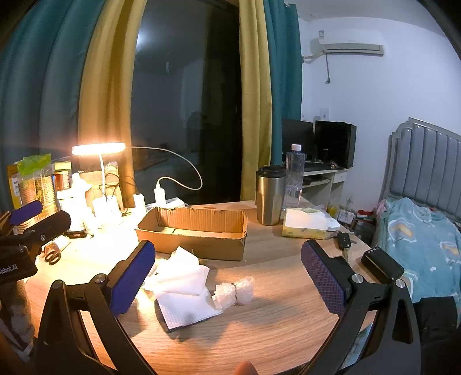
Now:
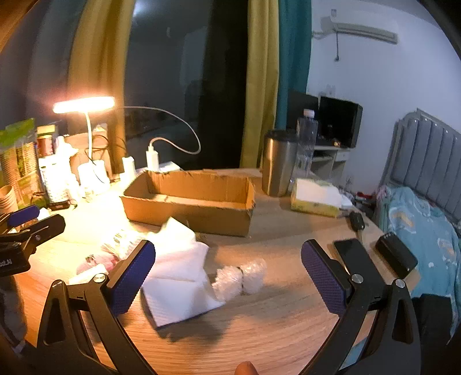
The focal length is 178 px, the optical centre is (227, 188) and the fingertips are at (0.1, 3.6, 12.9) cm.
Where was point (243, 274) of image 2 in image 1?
[236, 288]
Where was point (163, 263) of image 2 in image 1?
[172, 281]
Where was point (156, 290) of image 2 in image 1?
[167, 301]
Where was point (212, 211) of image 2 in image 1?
[212, 241]
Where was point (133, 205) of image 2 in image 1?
[146, 236]
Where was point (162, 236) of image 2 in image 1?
[171, 261]
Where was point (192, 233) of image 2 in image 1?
[196, 259]
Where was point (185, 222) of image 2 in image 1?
[191, 250]
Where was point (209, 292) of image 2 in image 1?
[209, 303]
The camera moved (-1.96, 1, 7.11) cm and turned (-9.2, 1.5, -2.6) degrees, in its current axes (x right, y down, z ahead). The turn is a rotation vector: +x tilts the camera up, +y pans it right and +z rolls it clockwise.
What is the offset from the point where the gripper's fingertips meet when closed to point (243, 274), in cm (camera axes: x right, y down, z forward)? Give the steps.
Match in image 1: (236, 288)
Lens distortion: too large to triangulate
Depth ~ 20.3 cm
Right of the camera ~ 2.0 cm
Down from the camera ~ 10.6 cm
From the fingertips = (right, down, depth) - fingertips = (2.0, 10.6, 20.3) - (0.1, 3.6, 12.9) = (1.9, 7.0, 7.4) cm
Between the fingers? no
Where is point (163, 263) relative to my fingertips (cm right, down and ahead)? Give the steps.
Match in image 1: (172, 281)
Lens distortion: too large to triangulate
Depth ~ 19.8 cm
Right of the camera ~ -8.1 cm
Down from the camera ~ 9.4 cm
From the fingertips = (right, down, depth) - fingertips = (-8.1, 9.4, 19.8) - (0.1, 3.6, 12.9) = (-8.2, 5.8, 6.9) cm
Between the fingers? no
